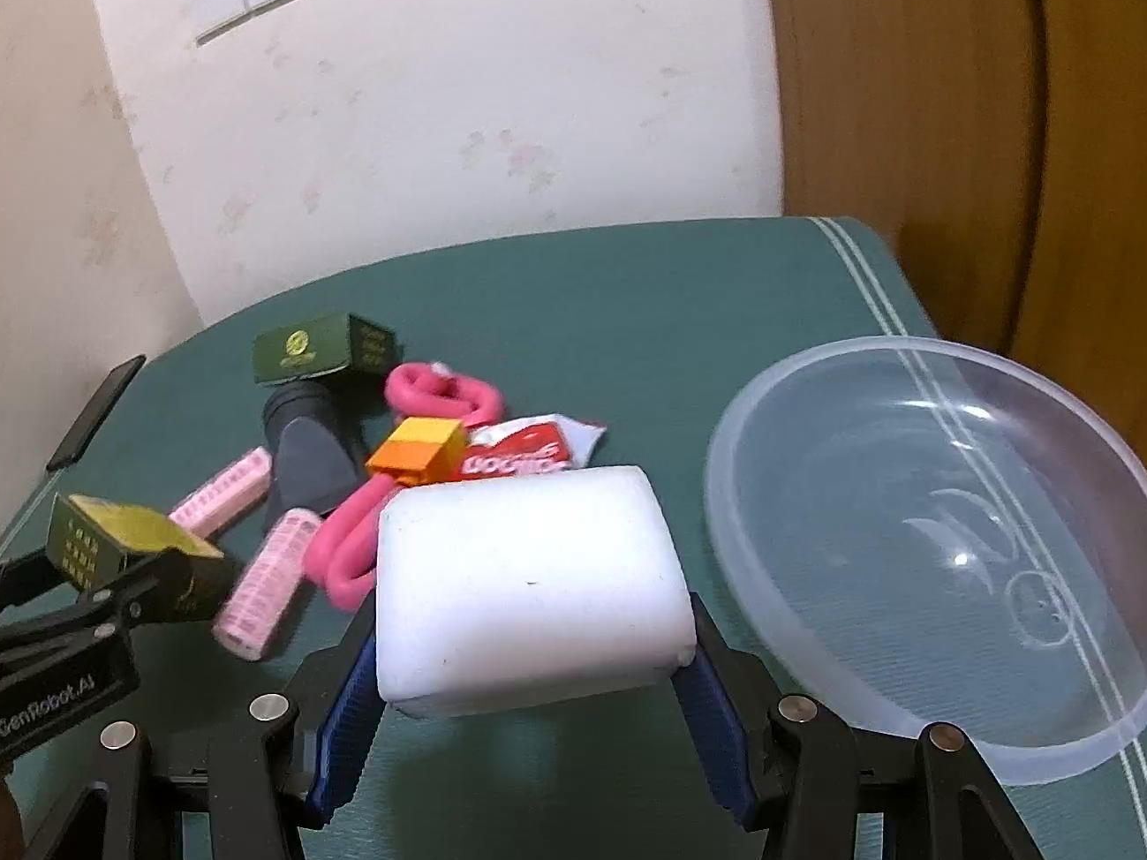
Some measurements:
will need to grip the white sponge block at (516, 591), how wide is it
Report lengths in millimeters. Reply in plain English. Somewhere near 58 mm.
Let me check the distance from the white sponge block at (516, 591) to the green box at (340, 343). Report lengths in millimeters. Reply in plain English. I'd say 213 mm.
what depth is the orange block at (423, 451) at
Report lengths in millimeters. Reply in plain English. Its depth is about 237 mm.
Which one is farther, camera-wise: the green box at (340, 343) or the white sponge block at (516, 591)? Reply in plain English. The green box is the more distant one.
